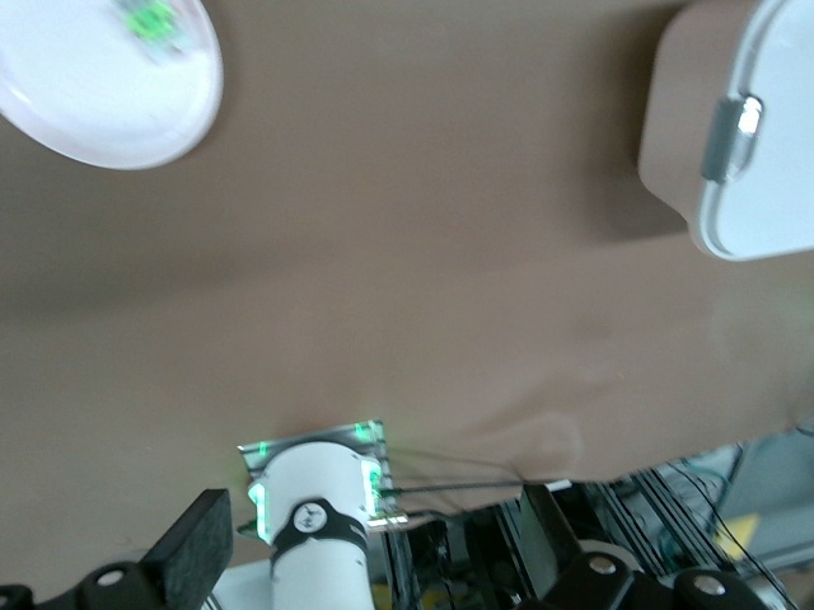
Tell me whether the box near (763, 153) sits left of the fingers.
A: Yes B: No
B

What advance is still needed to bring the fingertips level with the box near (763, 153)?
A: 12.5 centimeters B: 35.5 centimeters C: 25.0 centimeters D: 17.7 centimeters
C

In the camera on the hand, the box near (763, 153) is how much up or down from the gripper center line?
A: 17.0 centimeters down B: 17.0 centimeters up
B

